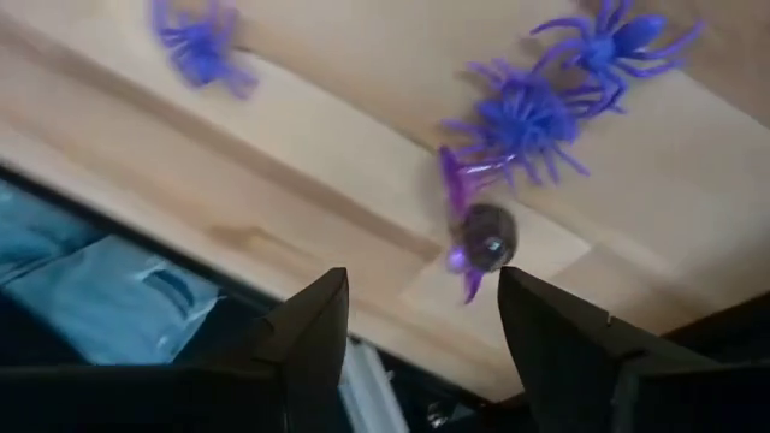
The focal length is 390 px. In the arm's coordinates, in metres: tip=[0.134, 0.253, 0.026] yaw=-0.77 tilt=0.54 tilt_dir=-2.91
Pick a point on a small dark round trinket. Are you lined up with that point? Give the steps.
Small dark round trinket: pixel (486, 235)
Where the gripper would land: (452, 209)
Offset right in the picture ≈ 0.012 m
Offset up in the picture ≈ 0.001 m
Picture right, in the arm's axes = (cos(yaw), sin(yaw)) = (cos(-0.77), sin(-0.77)) = (0.718, -0.696)
Picture up, in the arm's axes = (-sin(yaw), cos(yaw)) = (0.696, 0.718)
Move = offset right * picture right + offset up * picture up = 0.012 * (0.718, -0.696) + 0.001 * (0.696, 0.718) = (0.009, -0.008) m
Goal = tip + move = (0.134, 0.253) + (0.009, -0.008) = (0.143, 0.245) m
Distance to move = sqrt(0.009^2 + (-0.008)^2) = 0.012 m
Lined up (within 0.02 m)? 0.012 < 0.02, so yes
